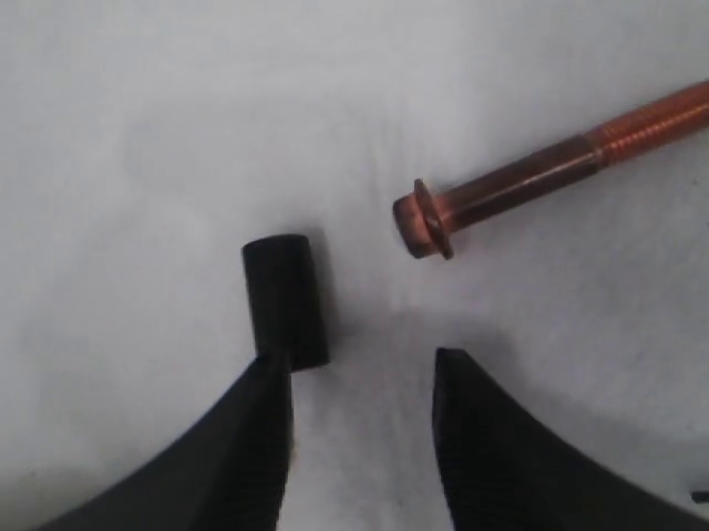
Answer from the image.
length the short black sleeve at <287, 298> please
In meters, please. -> My estimate is 0.036 meters.
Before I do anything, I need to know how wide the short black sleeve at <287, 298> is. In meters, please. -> 0.019 meters or so.
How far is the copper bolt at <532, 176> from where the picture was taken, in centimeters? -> 13.2 centimeters or so.
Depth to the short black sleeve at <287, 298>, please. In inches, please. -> 5.6 inches.
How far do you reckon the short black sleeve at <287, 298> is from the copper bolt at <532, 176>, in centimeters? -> I'd say 6.9 centimeters.
